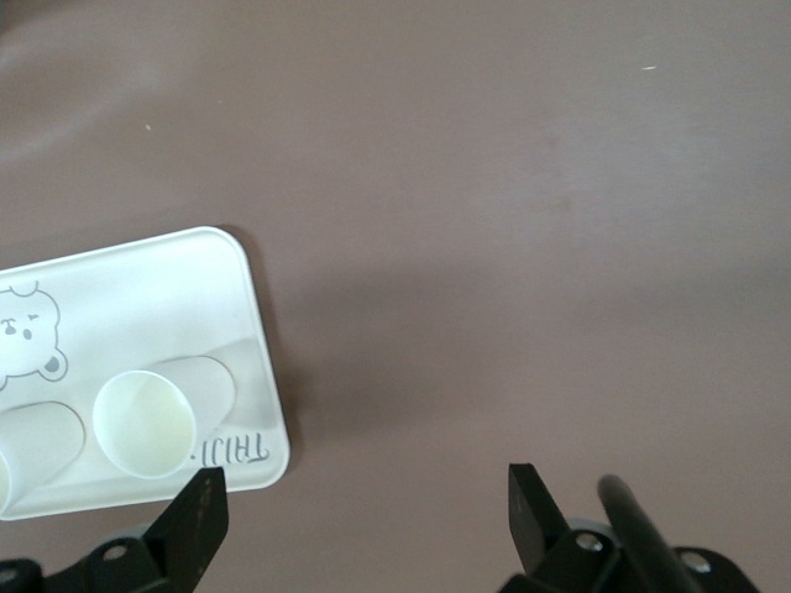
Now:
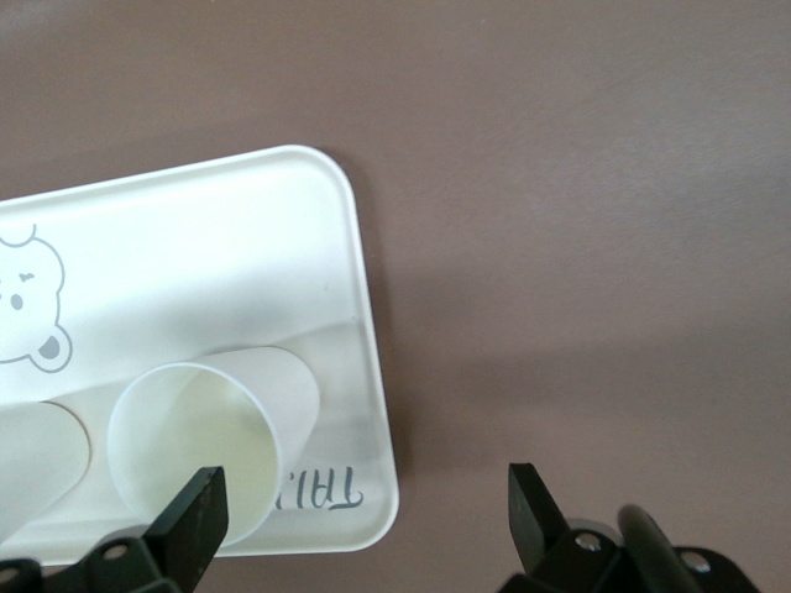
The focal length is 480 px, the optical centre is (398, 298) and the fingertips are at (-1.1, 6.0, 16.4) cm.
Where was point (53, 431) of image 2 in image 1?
[57, 423]
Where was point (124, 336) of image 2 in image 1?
[101, 354]
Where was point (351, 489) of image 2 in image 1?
[261, 448]
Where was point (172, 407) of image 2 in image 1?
[134, 399]
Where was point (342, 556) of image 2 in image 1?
[254, 492]
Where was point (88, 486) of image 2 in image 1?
[85, 456]
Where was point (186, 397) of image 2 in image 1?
[142, 392]
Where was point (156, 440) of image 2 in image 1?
[124, 418]
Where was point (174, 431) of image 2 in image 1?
[138, 415]
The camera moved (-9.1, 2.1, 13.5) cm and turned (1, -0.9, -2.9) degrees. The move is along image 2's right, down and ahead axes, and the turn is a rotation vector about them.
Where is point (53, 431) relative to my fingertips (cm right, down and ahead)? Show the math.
Match in image 1: (57, 423)
Lens distortion: small, but the parallax is too slight for a reliable depth
Depth by eye ~ 28.6 cm
Right of the camera ~ -20.8 cm
Down from the camera ~ 8.1 cm
From the fingertips = (right, down, depth) - fingertips = (-20.8, 8.1, 28.6) - (-1.1, 6.0, 16.4) = (-19.7, 2.1, 12.2) cm
Is that point where the fingertips would close? no
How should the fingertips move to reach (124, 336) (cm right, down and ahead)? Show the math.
Match in image 1: (101, 354)
Lens distortion: small, but the parallax is too slight for a reliable depth
Depth by eye ~ 28.1 cm
Right of the camera ~ -16.2 cm
Down from the camera ~ 2.3 cm
From the fingertips = (right, down, depth) - fingertips = (-16.2, 2.3, 28.1) - (-1.1, 6.0, 16.4) = (-15.1, -3.7, 11.7) cm
Is that point where the fingertips would close? no
